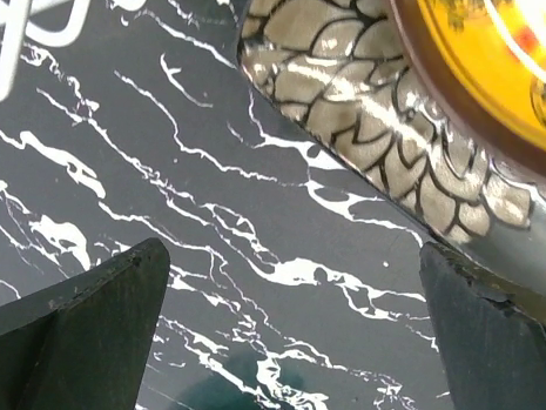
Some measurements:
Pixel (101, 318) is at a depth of 4 inches.
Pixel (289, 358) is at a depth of 10 inches.
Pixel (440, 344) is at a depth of 5 inches.
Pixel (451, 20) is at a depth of 5 inches.
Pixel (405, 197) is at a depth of 6 inches.
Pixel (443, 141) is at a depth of 5 inches.
